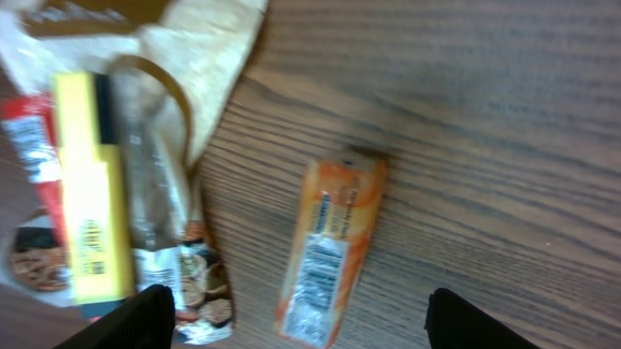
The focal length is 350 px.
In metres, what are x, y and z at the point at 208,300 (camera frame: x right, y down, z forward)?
(-0.056, 0.070, 0.191)

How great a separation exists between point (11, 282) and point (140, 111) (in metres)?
0.130

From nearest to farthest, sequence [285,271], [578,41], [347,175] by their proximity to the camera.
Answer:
[347,175] → [578,41] → [285,271]

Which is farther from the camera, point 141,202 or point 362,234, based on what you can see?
point 141,202

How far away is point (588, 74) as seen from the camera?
0.466ft

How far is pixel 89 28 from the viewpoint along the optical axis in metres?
0.159

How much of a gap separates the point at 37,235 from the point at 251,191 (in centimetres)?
13.6

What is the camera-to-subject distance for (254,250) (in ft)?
0.642

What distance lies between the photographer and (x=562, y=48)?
0.471 feet

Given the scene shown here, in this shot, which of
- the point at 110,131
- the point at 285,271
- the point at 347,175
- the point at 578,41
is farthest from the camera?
the point at 285,271

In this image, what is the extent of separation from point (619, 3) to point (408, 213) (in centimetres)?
11.6

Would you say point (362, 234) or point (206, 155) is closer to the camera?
point (362, 234)

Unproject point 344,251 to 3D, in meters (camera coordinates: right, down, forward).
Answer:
(0.012, 0.028, 0.125)

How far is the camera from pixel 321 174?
0.406ft

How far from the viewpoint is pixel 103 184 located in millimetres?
160

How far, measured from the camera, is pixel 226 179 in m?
0.196

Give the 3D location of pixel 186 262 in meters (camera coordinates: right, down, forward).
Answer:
(-0.066, 0.047, 0.185)

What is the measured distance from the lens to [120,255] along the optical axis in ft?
0.543

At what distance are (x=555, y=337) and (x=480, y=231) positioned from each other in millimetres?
57

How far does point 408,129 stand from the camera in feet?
0.540

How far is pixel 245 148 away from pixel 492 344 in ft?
0.495

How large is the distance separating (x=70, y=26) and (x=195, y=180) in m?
0.095
